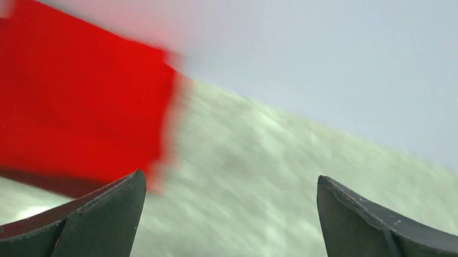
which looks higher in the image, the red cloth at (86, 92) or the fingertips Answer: the red cloth at (86, 92)
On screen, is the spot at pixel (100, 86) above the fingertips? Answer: yes
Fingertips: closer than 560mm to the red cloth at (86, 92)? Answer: yes
